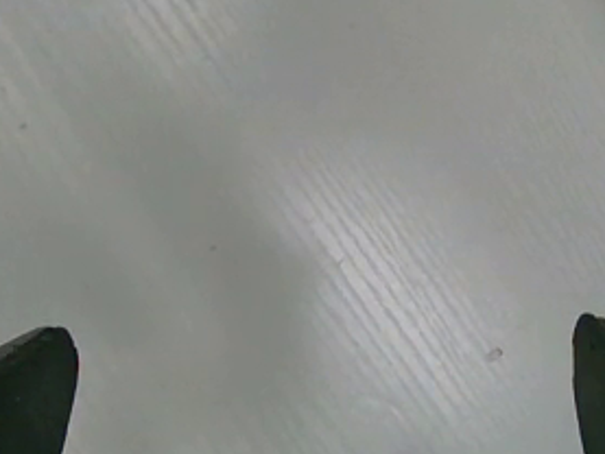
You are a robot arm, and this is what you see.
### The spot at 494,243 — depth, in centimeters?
28.5 centimeters

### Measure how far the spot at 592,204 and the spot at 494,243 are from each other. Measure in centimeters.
3.7 centimeters

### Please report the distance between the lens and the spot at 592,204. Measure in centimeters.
28.9 centimeters

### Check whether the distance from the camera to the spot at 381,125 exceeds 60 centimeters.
no

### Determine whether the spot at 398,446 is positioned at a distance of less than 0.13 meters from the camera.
no

